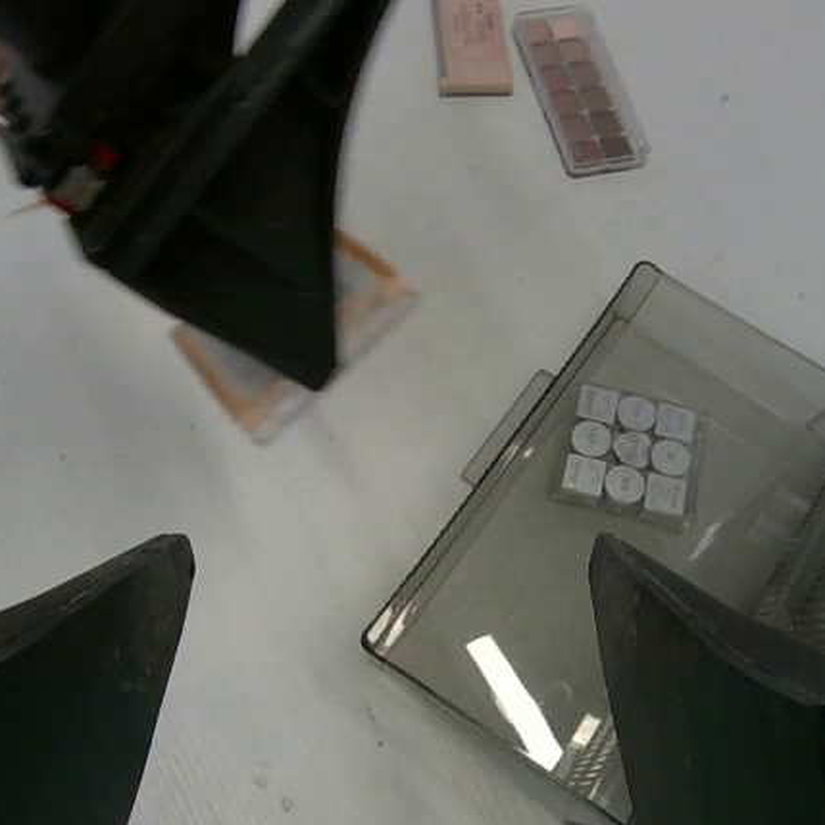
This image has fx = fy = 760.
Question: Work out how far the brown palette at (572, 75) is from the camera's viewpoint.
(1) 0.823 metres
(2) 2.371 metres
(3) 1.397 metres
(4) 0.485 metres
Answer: 4

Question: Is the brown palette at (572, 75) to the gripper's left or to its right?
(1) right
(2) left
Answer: 1

